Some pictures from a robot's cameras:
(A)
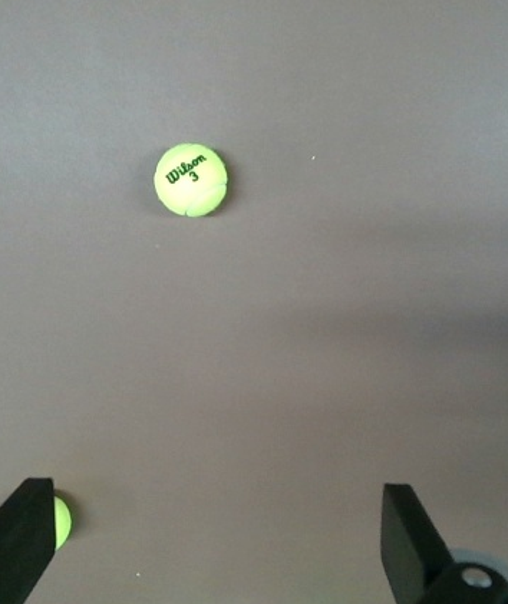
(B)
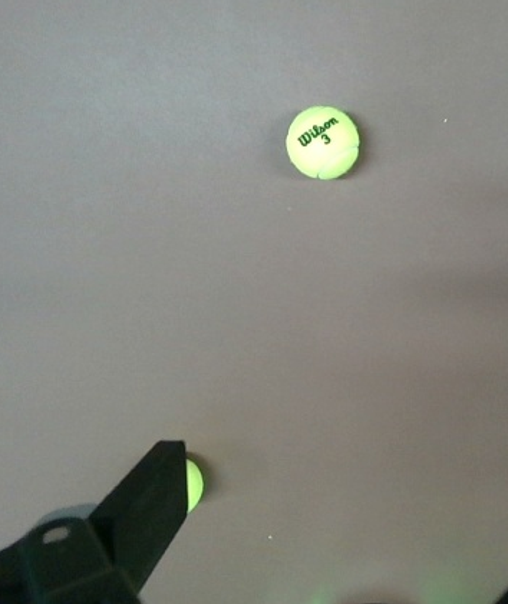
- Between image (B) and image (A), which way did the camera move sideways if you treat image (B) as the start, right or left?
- Right.
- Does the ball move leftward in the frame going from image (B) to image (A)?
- Yes.
